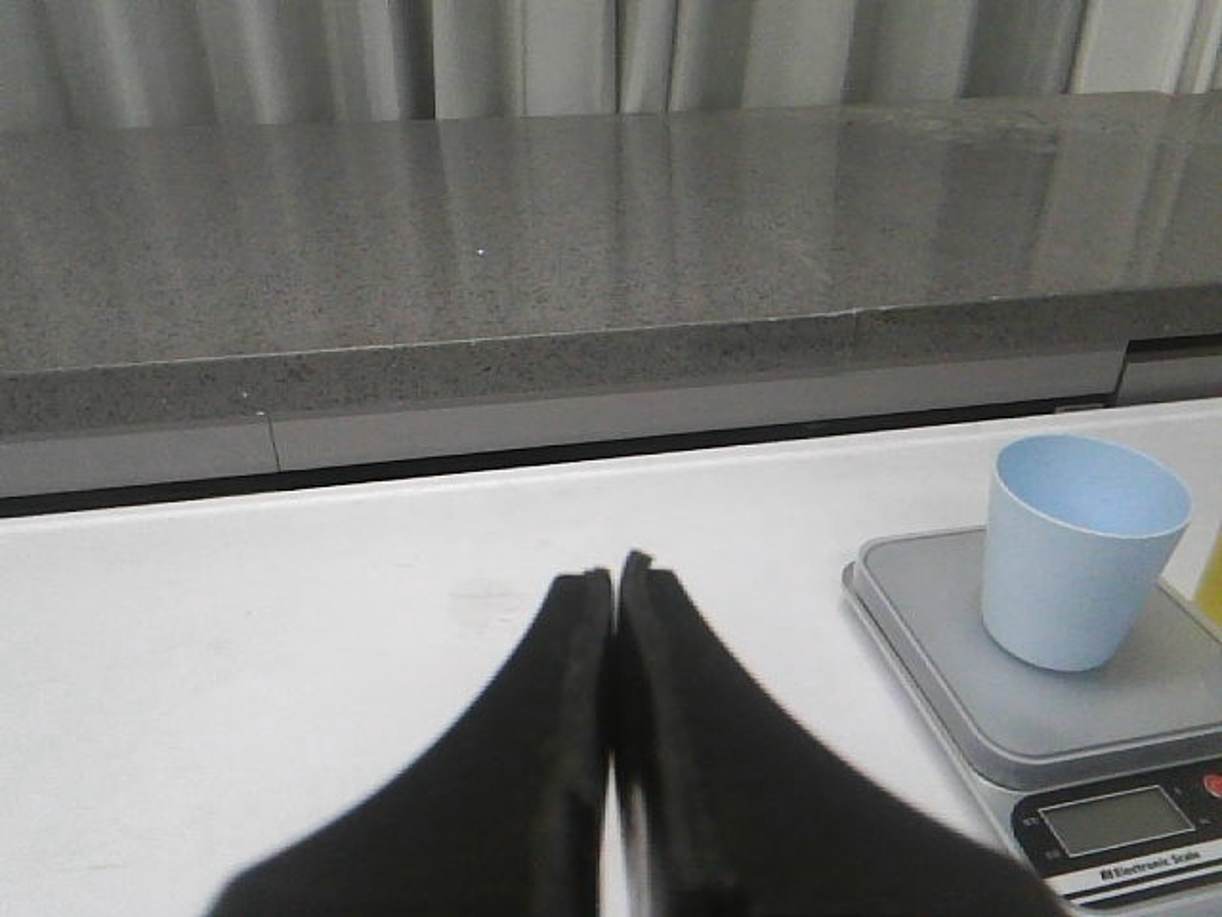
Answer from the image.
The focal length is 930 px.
[INFO] the cup at 1093,558 len: 3.9 inches
[INFO] the cup at 1093,558 distance to camera: 14.4 inches
